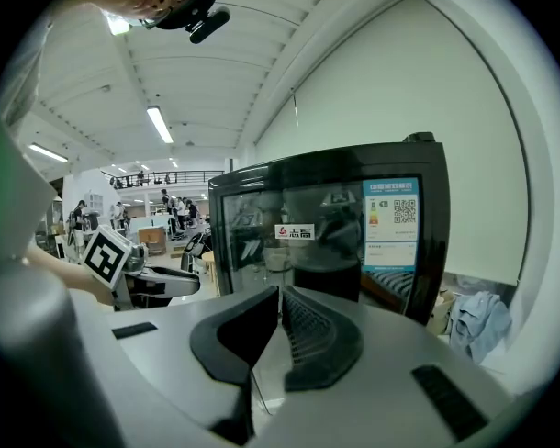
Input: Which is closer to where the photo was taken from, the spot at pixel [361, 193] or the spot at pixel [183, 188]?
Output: spot at pixel [361, 193]
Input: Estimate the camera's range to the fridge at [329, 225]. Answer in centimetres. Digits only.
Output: 17.0
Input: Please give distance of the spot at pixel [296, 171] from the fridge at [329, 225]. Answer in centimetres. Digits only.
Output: 8.5
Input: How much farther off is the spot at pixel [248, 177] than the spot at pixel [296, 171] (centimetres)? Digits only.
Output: 3.5
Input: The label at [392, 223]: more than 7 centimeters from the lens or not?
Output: yes
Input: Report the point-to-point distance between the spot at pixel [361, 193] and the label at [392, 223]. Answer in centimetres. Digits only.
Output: 5.2
